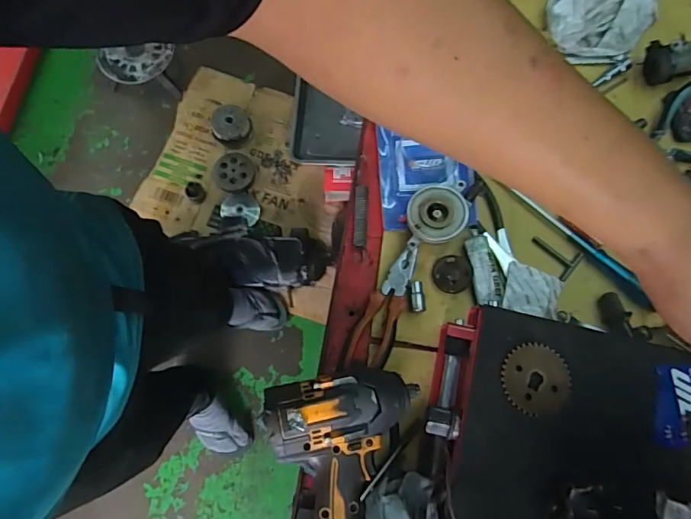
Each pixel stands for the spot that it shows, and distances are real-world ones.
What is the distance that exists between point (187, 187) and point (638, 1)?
1106 millimetres

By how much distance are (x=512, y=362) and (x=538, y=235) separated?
26.8 centimetres

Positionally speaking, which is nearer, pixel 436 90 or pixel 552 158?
pixel 436 90

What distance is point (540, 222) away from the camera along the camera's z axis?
2.109ft

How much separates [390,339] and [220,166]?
959mm

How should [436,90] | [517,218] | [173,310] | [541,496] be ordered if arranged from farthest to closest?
[517,218]
[173,310]
[541,496]
[436,90]

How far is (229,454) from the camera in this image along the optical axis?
117.5cm

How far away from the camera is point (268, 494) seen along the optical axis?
1167 millimetres

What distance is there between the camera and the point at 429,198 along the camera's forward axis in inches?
23.61

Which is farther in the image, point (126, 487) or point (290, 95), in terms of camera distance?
point (290, 95)

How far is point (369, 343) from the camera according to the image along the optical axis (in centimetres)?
59.8

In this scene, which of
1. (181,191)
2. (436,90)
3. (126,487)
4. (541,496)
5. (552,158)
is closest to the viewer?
(436,90)

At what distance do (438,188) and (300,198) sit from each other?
2.706ft

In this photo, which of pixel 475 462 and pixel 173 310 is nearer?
pixel 475 462

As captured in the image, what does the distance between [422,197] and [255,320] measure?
0.762m

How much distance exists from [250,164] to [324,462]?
1.065 m

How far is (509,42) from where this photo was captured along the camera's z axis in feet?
0.675

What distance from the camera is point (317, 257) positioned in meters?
1.328

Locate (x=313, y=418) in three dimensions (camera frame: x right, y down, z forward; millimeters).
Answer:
(-33, 164, 480)

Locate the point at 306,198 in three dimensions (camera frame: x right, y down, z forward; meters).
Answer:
(-0.114, -0.180, 1.383)

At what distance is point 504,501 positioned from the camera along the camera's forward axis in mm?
412

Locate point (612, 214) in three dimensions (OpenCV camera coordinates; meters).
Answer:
(0.137, -0.023, 0.238)

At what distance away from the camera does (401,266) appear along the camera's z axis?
594mm
